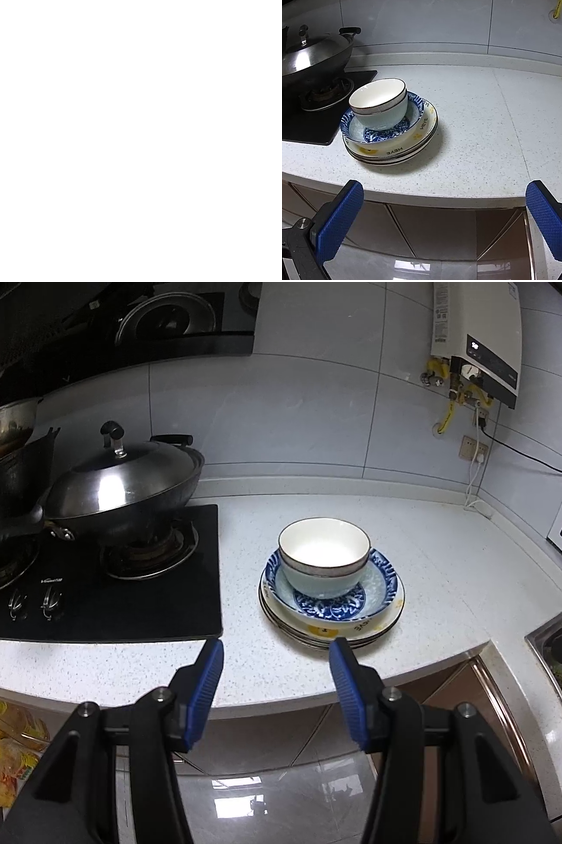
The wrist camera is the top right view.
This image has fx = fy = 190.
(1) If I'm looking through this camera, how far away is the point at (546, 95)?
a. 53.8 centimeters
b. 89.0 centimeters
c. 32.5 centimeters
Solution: a.
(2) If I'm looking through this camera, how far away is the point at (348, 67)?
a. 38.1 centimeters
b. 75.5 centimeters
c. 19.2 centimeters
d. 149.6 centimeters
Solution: b.
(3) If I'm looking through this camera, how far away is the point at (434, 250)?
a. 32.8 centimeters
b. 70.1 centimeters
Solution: b.
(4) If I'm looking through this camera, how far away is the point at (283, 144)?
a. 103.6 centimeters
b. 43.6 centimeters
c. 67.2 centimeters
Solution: b.
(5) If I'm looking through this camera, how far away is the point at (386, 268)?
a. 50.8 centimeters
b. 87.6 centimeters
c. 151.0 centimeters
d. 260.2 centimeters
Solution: b.
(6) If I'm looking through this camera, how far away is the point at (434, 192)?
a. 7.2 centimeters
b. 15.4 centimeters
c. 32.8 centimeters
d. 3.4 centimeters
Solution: c.
